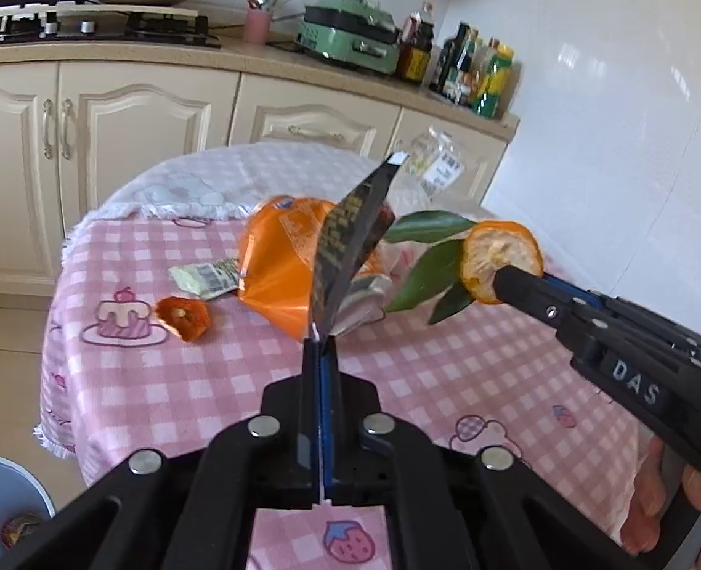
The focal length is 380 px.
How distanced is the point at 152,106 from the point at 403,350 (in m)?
0.745

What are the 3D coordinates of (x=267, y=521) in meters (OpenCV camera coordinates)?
(-0.035, 0.110, 0.148)

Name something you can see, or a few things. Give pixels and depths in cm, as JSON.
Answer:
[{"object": "orange snack bag", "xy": [281, 266], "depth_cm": 24.5}, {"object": "pink checked cloth", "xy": [201, 384], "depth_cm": 19.4}, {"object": "black foil snack wrapper", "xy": [347, 243], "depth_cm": 10.7}]

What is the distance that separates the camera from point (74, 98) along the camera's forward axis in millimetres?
578

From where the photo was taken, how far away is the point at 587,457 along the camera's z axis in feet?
0.761

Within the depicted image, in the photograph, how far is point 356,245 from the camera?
10.7cm

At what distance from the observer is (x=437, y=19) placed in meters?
1.255

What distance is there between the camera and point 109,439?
0.493 feet

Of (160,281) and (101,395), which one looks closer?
(101,395)

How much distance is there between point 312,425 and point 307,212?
0.192 meters

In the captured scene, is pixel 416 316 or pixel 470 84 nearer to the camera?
pixel 416 316

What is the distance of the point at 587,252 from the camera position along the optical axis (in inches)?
34.28

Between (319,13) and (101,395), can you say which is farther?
(319,13)

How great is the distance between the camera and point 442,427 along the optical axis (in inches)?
8.88

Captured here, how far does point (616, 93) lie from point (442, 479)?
42.71 inches

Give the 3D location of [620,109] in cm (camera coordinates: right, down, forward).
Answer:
(71.8, -42.6, 72.1)

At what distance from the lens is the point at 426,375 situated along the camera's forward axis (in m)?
0.258

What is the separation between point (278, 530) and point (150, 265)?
0.659 ft
